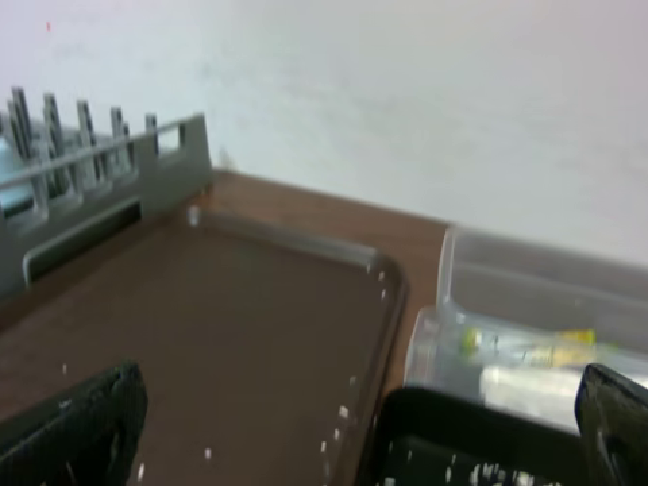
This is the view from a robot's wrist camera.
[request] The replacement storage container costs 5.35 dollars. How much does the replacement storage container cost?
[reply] The replacement storage container costs 5.35 dollars.
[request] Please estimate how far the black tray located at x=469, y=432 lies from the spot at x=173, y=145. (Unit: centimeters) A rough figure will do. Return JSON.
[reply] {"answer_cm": 45}
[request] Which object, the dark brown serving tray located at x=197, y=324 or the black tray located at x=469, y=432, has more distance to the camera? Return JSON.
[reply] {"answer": "dark brown serving tray"}
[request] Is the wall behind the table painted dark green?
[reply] No, the wall is white.
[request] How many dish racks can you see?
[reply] There is one dish rack.
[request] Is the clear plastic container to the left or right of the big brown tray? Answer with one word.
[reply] Right
